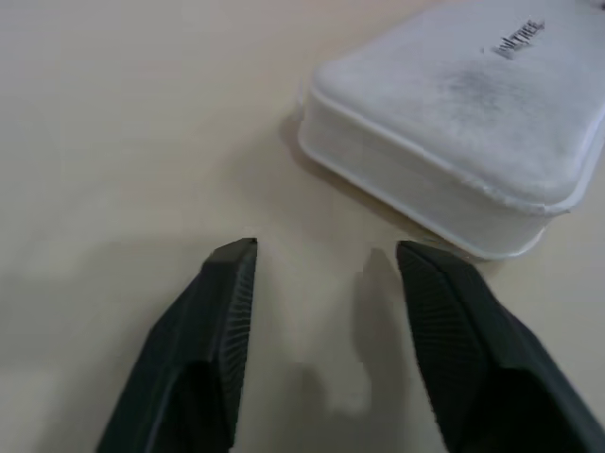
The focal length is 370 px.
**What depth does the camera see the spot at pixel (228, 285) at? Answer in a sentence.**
It's 2.8 inches away.

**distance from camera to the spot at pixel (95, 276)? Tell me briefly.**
Maybe 4.0 inches.

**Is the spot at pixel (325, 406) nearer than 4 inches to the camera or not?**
yes

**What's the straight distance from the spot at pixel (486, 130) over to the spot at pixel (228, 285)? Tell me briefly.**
Around 3.1 inches, point to point.

